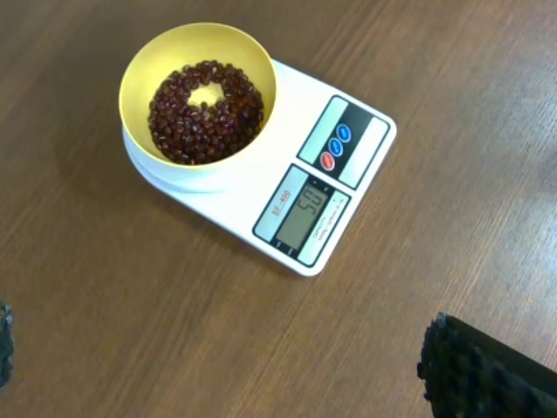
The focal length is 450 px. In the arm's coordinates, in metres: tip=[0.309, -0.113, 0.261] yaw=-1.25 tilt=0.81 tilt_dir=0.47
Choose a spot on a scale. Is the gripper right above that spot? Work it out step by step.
Scale: pixel (286, 207)
Going straight down, the gripper lands at: (275, 338)
Offset right in the image ≈ 0.013 m
Offset up in the image ≈ 0.099 m
Image right, in the arm's axes = (cos(yaw), sin(yaw)) = (cos(-1.25), sin(-1.25)) = (0.315, -0.949)
Image up, in the arm's axes = (-sin(yaw), cos(yaw)) = (0.949, 0.315)
Move = offset right · image right + offset up · image up = 0.013 · (0.315, -0.949) + 0.099 · (0.949, 0.315) = (0.098, 0.019) m
Target = tip + move = (0.309, -0.113) + (0.098, 0.019) = (0.407, -0.094) m
Length of the move = √(0.098² + 0.019²) = 0.100 m
Lined up (within 0.02 m)? 0.100 ≥ 0.02, so no
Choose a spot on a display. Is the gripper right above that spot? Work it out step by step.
Display: pixel (292, 233)
Going straight down, the gripper lands at: (275, 338)
Offset right in the image ≈ 0.018 m
Offset up in the image ≈ 0.078 m
Image right, in the arm's axes = (cos(yaw), sin(yaw)) = (cos(-1.25), sin(-1.25)) = (0.315, -0.949)
Image up, in the arm's axes = (-sin(yaw), cos(yaw)) = (0.949, 0.315)
Move = offset right · image right + offset up · image up = 0.018 · (0.315, -0.949) + 0.078 · (0.949, 0.315) = (0.080, 0.007) m
Target = tip + move = (0.309, -0.113) + (0.080, 0.007) = (0.389, -0.106) m
Length of the move = √(0.080² + 0.007²) = 0.080 m
Lined up (within 0.02 m)? 0.080 ≥ 0.02, so no
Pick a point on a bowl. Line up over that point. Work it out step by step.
Bowl: pixel (191, 43)
Going straight down, the gripper lands at: (275, 338)
Offset right in the image ≈ -0.057 m
Offset up in the image ≈ 0.224 m
Image right, in the arm's axes = (cos(yaw), sin(yaw)) = (cos(-1.25), sin(-1.25)) = (0.315, -0.949)
Image up, in the arm's axes = (-sin(yaw), cos(yaw)) = (0.949, 0.315)
Move = offset right · image right + offset up · image up = -0.057 · (0.315, -0.949) + 0.224 · (0.949, 0.315) = (0.195, 0.125) m
Target = tip + move = (0.309, -0.113) + (0.195, 0.125) = (0.504, 0.012) m
Length of the move = √(0.195² + 0.125²) = 0.232 m
Lined up before moving (within 0.02 m)? 0.232 ≥ 0.02, so no
